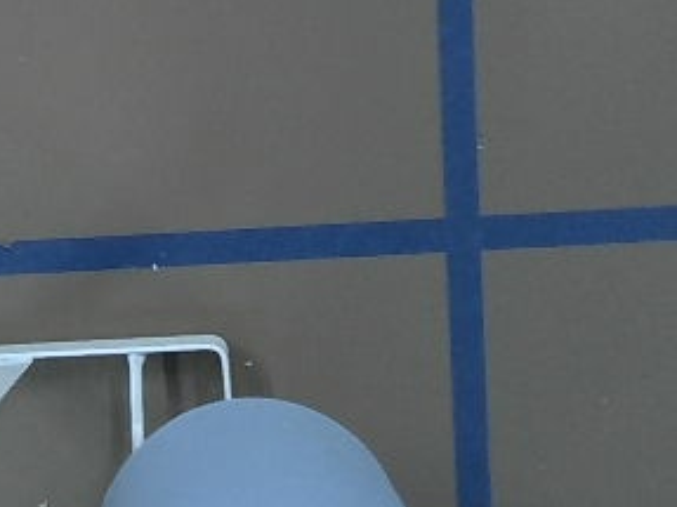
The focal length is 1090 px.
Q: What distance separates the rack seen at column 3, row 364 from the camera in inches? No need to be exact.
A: Along the camera's viewing axis, the rack seen at column 3, row 364 is 12 inches out.
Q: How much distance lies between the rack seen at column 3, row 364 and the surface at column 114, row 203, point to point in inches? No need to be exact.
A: The rack seen at column 3, row 364 and the surface at column 114, row 203 are 2 inches apart.
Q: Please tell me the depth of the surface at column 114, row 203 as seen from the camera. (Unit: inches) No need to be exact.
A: The camera's distance to the surface at column 114, row 203 comes out to 12 inches.
